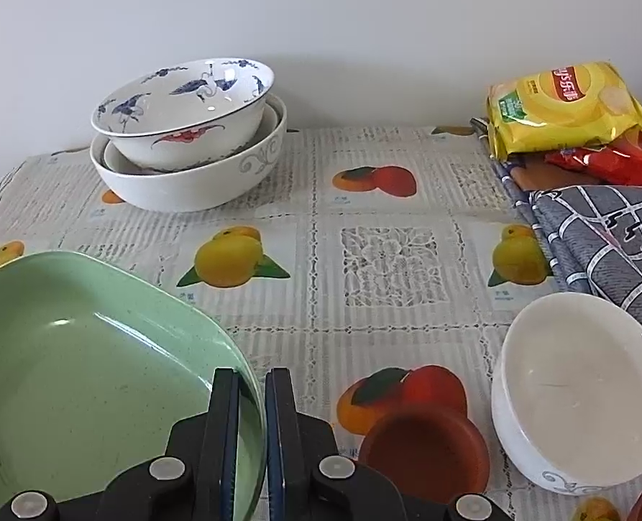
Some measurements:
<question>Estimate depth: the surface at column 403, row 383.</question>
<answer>11.0 in</answer>
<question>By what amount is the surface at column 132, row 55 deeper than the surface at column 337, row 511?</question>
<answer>15.3 in</answer>
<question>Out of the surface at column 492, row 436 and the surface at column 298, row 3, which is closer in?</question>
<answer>the surface at column 492, row 436</answer>
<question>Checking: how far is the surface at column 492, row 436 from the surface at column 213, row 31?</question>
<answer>19.0 in</answer>
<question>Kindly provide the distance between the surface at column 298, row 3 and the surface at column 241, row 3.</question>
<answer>2.5 in</answer>
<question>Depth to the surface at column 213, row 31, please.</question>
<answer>17.8 in</answer>
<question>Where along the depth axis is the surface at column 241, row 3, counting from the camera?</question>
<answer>17.1 in</answer>
